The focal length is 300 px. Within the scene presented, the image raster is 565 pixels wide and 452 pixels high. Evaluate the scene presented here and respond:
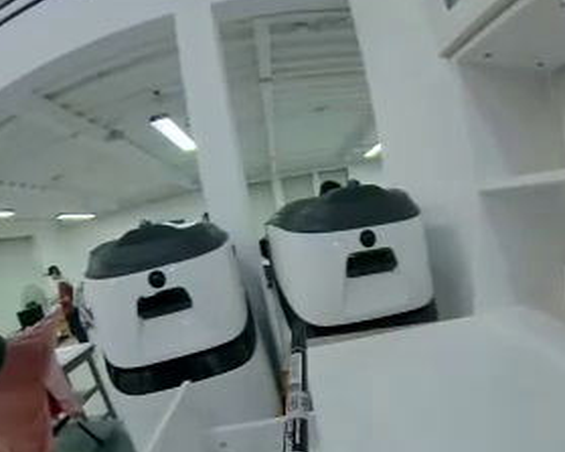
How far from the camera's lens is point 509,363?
334 millimetres

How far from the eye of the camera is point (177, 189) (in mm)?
4371

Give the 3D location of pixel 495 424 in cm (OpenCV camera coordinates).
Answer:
(22.5, 19.1, 22.8)

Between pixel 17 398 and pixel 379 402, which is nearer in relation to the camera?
pixel 379 402

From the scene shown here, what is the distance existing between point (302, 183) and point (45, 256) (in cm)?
401.2

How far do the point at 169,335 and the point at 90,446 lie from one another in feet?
4.91

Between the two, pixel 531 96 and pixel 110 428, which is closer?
pixel 531 96

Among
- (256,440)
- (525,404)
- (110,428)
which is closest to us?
(525,404)

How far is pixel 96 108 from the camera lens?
9.507 ft

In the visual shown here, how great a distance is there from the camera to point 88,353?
79.05 inches

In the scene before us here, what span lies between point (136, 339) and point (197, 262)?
0.32 m

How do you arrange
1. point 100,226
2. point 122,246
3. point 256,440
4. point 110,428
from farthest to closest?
point 100,226 > point 110,428 > point 122,246 > point 256,440

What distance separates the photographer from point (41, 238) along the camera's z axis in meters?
4.15

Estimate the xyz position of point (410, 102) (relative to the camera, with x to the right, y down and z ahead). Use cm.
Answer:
(52.9, -54.8, 127.4)

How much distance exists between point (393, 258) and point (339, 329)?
11.26 inches

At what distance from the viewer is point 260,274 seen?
1644 mm

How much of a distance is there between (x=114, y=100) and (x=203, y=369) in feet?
9.75

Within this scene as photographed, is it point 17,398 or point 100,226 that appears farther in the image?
point 100,226

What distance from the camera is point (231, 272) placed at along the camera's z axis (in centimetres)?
104.1

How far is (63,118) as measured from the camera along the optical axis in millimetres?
2729

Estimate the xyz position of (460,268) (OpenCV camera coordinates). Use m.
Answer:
(0.641, 0.125, 1.001)

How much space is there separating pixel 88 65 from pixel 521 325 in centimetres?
304.4

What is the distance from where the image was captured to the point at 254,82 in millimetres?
3163
